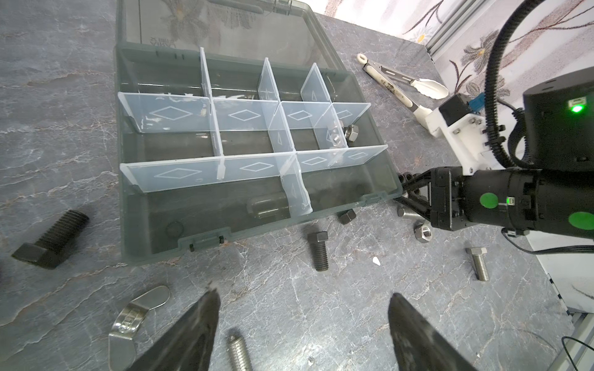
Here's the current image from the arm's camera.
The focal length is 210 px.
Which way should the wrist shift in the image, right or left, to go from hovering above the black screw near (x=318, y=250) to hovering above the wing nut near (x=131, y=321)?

Left

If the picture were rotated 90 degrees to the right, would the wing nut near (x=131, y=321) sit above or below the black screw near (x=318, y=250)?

Above

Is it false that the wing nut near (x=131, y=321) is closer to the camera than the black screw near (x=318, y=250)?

No

